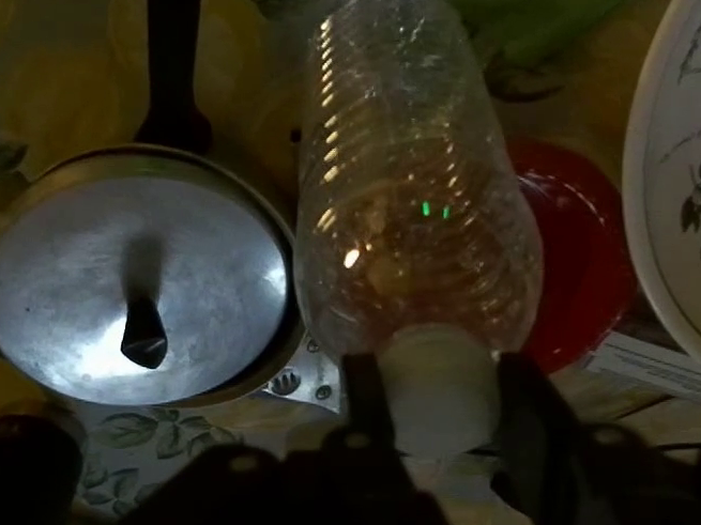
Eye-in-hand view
distance from camera to the saucepan lid at 210,293, in cm?
38.5
Find the distance between the surface at 468,437 and the camera. Give it in cm.
16.2
Judging from the image, how far is the bottle at 413,164 from the surface at 249,86, in cm?
21.5
Between the surface at 681,65 and the surface at 482,127, what's closest to the camera?
surface at 482,127
Please report the distance between the lens and the bottle at 413,164. Give it in cm.
19.8
